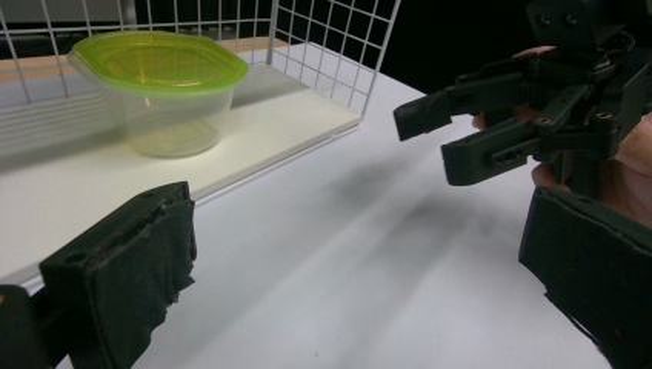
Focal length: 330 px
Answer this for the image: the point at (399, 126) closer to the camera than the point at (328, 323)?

No.

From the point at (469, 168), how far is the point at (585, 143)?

The point at (469, 168) and the point at (585, 143) are 5.3 centimetres apart.

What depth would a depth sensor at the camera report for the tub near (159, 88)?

From where the picture was taken, the tub near (159, 88) is about 20.1 centimetres away.

